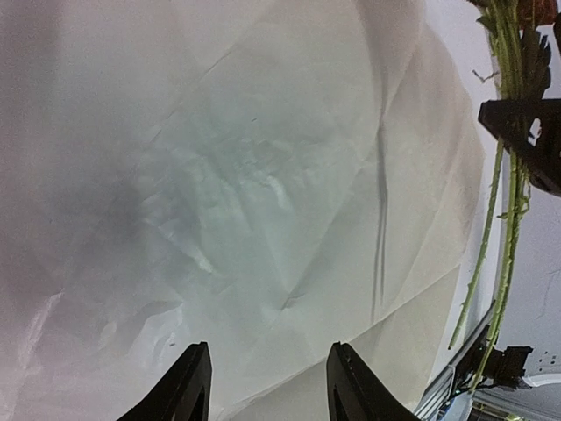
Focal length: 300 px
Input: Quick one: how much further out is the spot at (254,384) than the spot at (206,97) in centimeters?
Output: Something like 3.3 cm.
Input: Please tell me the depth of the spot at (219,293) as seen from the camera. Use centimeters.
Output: 16.7 cm from the camera.
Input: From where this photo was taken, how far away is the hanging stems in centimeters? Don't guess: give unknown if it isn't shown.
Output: Maybe 15.7 cm.
